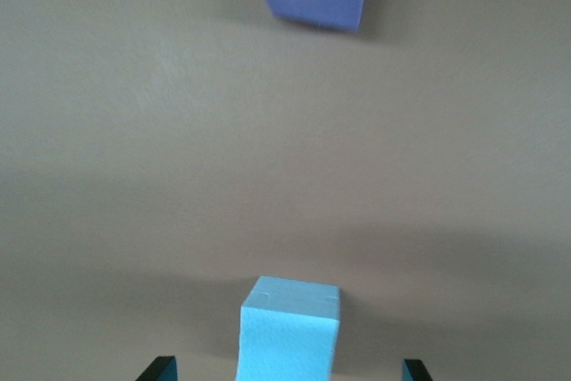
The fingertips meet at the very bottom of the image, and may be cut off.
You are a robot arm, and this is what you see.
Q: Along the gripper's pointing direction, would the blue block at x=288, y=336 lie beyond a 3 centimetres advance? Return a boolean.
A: true
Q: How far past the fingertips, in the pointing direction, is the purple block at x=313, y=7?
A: 8.4 centimetres
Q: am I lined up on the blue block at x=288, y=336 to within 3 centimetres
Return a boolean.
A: true
